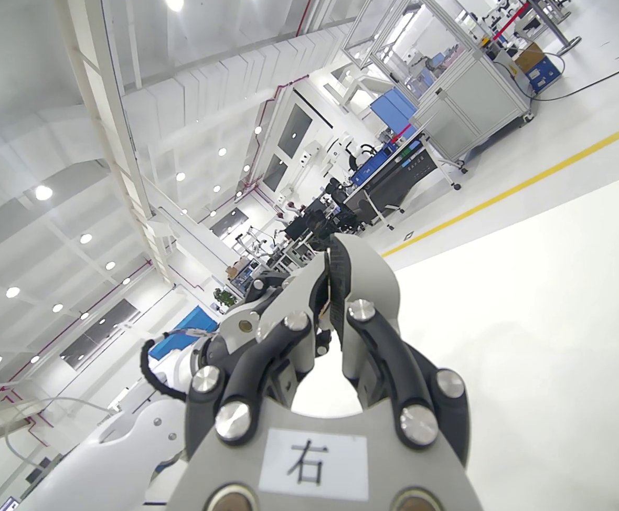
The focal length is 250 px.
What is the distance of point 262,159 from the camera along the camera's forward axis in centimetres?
726.1

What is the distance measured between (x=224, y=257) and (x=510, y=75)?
17.802 ft

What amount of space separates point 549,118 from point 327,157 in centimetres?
490.2

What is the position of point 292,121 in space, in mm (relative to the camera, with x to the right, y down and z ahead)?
(-423, -3704, 6760)

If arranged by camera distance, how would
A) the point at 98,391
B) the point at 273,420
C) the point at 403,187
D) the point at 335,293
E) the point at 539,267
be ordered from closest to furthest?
the point at 273,420
the point at 335,293
the point at 539,267
the point at 403,187
the point at 98,391

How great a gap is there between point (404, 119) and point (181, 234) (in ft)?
15.38

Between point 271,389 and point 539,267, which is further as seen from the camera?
point 539,267

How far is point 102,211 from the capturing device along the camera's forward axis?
5108 millimetres

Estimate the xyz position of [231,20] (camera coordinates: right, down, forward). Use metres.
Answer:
(-1.353, -4.059, 4.037)

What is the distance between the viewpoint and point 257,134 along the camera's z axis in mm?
6745

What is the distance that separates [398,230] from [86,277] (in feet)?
22.89

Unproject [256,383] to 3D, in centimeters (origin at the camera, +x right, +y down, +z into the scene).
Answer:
(-1.7, 4.1, 8.1)

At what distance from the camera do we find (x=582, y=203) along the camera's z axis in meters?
0.30

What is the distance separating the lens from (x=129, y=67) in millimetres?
3224

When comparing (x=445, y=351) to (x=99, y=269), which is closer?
(x=445, y=351)

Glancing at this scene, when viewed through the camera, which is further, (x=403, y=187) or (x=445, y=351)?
(x=403, y=187)

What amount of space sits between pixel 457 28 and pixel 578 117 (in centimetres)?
128.8

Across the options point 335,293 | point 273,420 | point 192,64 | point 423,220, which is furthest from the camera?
point 192,64

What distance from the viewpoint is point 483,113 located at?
244.5 cm

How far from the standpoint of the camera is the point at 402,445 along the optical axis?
64mm

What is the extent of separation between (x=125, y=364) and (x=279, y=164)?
670.2 centimetres

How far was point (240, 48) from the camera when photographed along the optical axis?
4444 millimetres

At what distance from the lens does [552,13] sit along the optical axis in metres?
3.18
